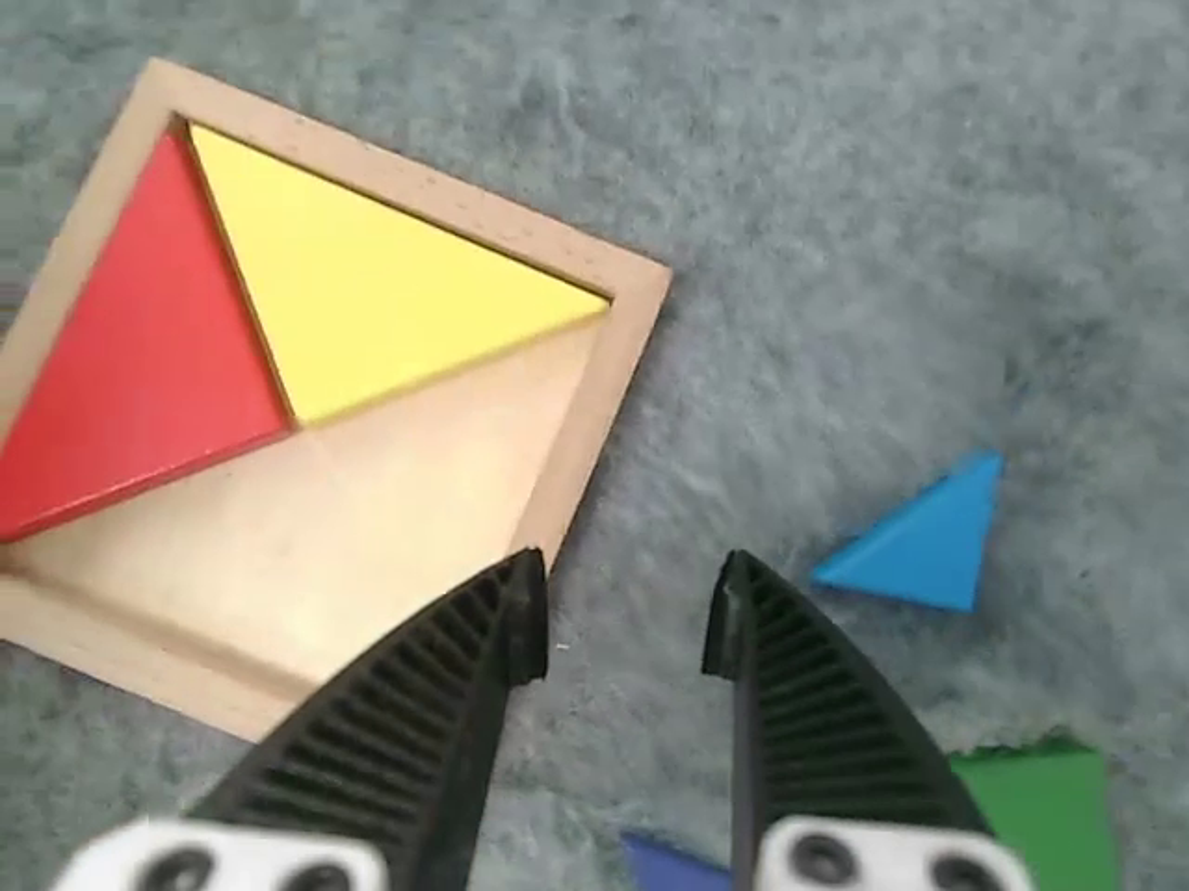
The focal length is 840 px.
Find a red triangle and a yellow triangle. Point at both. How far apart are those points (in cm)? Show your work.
Red triangle: at (155, 388), depth: about 16.9 cm
Yellow triangle: at (374, 301), depth: about 17.9 cm
Gap in the image plane: about 4.6 cm
Depth gap = 17.9 - 16.9 = 1.0 cm
Total distance = sqrt(gap in the image plane^2 + depth gap^2) = sqrt(4.6^2 + 1.0^2) = 4.7 cm
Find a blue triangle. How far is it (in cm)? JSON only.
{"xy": [918, 555], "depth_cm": 17.6}
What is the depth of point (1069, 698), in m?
0.184
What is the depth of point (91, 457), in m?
0.167
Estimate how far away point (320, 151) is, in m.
0.181
